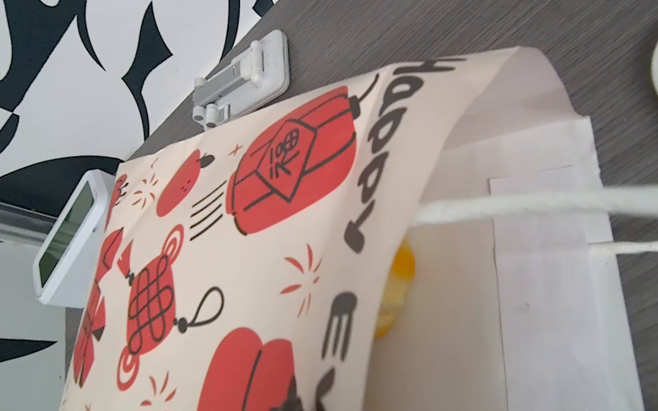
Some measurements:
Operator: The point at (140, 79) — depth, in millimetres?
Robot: around 477 millimetres
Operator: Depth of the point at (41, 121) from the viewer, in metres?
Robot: around 0.474 metres
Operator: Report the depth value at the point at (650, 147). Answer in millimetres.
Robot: around 208 millimetres
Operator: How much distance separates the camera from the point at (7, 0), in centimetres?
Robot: around 37.2 centimetres
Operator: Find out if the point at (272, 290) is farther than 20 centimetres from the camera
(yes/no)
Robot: no
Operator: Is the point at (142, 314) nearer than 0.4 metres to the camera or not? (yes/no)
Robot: yes
